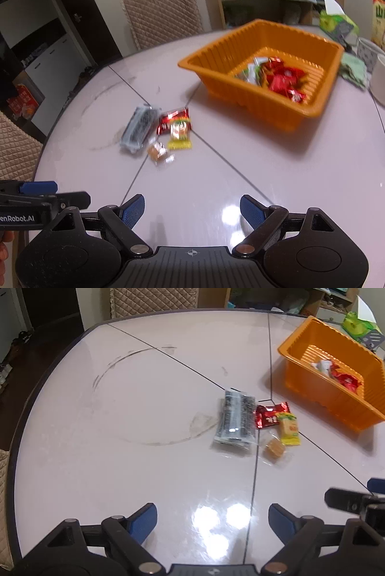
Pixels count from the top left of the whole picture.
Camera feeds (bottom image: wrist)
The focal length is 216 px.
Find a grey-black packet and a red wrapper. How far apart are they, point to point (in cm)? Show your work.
Grey-black packet: at (236, 421), depth ≈ 24.8 cm
Red wrapper: at (269, 415), depth ≈ 27.2 cm
Offset across the image ≈ 4.8 cm
Depth offset = 27.2 − 24.8 = 2.4 cm
Straight-line distance = √(offset across the image² + depth offset²) = √(4.8² + 2.4²) = 5.4 cm
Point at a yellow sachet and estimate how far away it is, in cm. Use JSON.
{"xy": [290, 429], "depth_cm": 26.3}
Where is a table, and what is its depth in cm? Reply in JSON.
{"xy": [104, 445], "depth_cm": 23.7}
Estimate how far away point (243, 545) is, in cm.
20.1
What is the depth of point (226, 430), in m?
0.242
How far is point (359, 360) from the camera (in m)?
0.389
